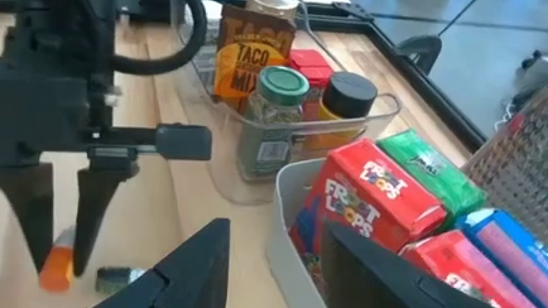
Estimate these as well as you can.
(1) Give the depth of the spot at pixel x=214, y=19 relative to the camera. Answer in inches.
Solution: About 16.5 inches
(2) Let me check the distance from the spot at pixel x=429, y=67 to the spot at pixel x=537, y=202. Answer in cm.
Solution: About 43.0 centimetres
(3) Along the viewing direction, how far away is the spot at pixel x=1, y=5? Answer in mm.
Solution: About 533 millimetres
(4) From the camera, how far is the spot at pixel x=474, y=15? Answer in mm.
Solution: About 3675 millimetres
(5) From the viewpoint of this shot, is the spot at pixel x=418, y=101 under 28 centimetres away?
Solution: No
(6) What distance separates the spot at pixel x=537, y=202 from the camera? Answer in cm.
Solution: About 34.2 centimetres
